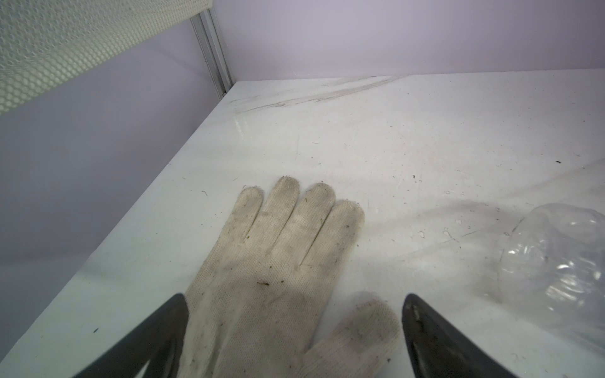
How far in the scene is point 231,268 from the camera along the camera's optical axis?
169mm

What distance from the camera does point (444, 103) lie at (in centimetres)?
28.5

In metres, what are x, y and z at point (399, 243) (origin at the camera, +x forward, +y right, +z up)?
(0.170, 0.082, -0.043)

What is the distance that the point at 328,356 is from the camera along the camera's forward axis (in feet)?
0.408

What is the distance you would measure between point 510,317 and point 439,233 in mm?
59

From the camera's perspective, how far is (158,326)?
0.247 ft

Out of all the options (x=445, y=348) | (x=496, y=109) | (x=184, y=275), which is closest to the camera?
(x=445, y=348)

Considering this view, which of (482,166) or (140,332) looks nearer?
(140,332)

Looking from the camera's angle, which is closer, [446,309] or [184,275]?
[446,309]

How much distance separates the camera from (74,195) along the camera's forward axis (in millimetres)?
217

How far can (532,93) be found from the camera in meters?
0.273

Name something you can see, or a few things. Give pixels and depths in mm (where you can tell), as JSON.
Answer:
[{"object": "white knitted glove", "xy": [278, 249], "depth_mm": 175}, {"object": "clear bottle", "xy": [556, 261]}]

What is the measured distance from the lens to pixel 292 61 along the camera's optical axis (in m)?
0.410

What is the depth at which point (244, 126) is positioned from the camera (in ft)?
1.044

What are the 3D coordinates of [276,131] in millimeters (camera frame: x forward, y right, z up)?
(298, -29, 71)

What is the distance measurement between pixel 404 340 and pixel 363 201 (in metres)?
0.103

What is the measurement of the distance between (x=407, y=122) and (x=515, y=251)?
0.167m

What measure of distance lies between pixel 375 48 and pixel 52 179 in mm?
455
